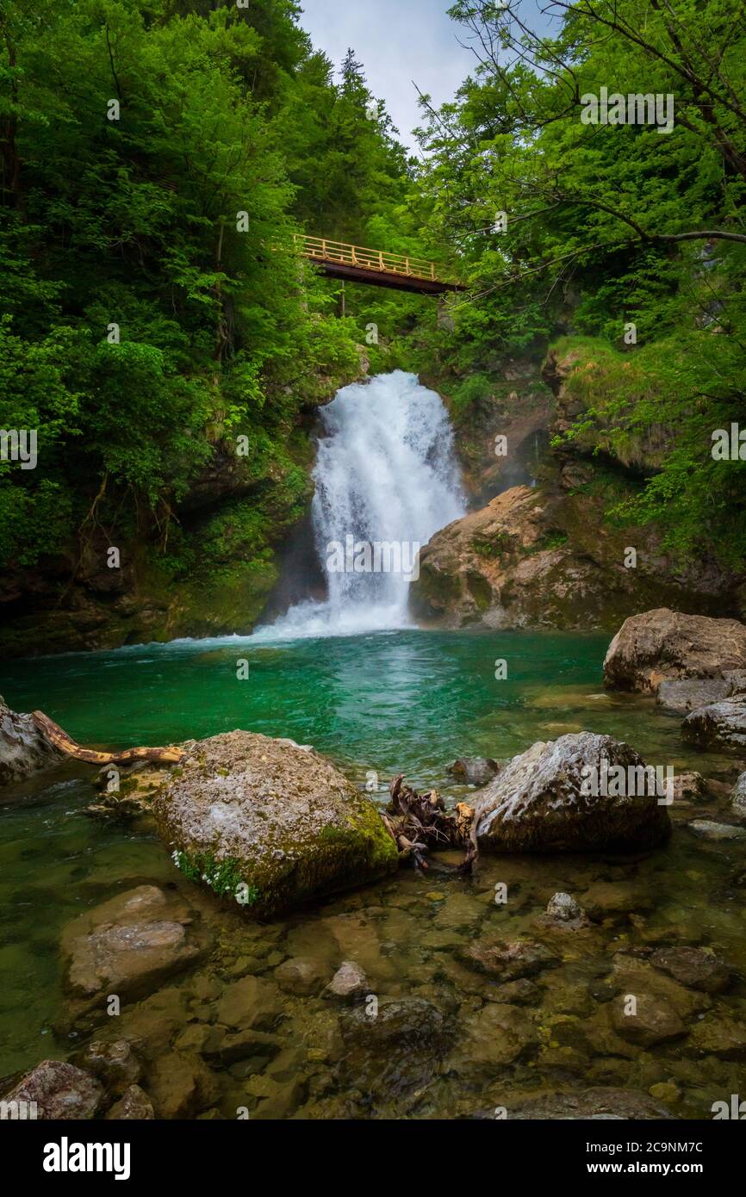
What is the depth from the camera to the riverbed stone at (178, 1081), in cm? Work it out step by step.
Edges: (148, 1085), (217, 1085)
Actual size parallel to the image plane ≈ 28.1 cm
Apparent size = 217 - 148 = 69 px
Focal length ≈ 600 px
Distance from the camera = focal length · actual size / apparent size = 600 · 28.1 / 69 = 244.3 cm
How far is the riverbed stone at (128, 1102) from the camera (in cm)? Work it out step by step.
Edges: (105, 1114), (155, 1114)
Actual size parallel to the image plane ≈ 18.9 cm
Apparent size = 155 - 105 = 50 px
Distance from the camera = focal length · actual size / apparent size = 600 · 18.9 / 50 = 226.8 cm
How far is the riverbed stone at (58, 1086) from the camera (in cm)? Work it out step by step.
Edges: (0, 1099), (104, 1099)
Actual size parallel to the image plane ≈ 40.0 cm
Apparent size = 104 - 0 = 104 px
Distance from the camera = focal length · actual size / apparent size = 600 · 40.0 / 104 = 230.8 cm
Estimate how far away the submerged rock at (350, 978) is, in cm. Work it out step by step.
Edges: (326, 988), (369, 988)
Actual size parallel to the image plane ≈ 22.1 cm
Apparent size = 369 - 326 = 43 px
Distance from the camera = focal length · actual size / apparent size = 600 · 22.1 / 43 = 308.4 cm
